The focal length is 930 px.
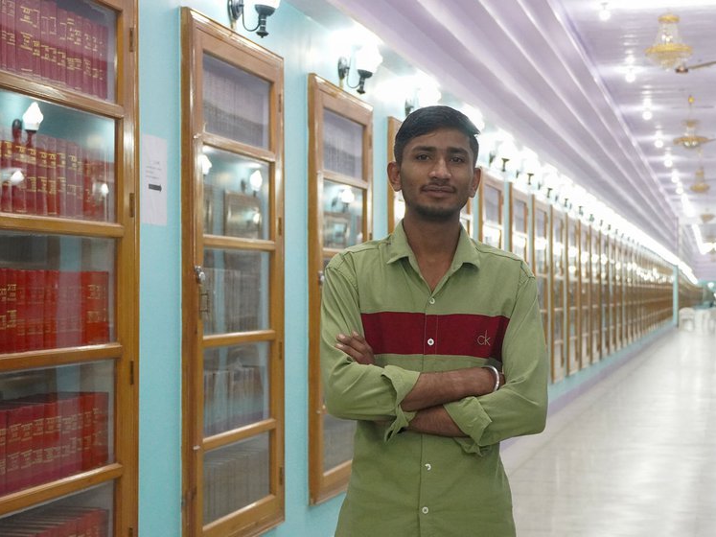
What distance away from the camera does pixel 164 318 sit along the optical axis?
13.6ft

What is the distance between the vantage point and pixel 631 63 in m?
13.4

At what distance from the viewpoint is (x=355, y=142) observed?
21.4 feet

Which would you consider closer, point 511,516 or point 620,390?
point 511,516

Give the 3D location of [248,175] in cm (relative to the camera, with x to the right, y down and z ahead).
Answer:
(-59, -50, 501)

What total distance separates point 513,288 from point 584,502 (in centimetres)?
535

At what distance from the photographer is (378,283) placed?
7.02ft

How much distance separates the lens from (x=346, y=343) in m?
2.17

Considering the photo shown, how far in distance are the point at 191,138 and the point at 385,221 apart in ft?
9.97

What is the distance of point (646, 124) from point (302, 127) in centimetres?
1405

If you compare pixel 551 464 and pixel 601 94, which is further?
pixel 601 94

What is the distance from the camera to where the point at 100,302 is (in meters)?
3.71

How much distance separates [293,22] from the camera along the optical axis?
18.1ft

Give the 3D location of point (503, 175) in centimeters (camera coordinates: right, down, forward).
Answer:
(173, -111, 1104)

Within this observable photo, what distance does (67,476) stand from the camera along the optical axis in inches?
138

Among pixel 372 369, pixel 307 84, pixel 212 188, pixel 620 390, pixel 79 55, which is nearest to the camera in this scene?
pixel 372 369

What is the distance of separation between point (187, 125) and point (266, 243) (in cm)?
101

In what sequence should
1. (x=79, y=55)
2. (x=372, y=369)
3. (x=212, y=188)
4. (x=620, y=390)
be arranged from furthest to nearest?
(x=620, y=390)
(x=212, y=188)
(x=79, y=55)
(x=372, y=369)

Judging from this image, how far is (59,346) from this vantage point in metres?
3.47

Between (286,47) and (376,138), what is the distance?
1635mm

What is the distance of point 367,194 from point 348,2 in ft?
4.54

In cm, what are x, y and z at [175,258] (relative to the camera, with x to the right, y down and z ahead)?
(-83, -5, 424)
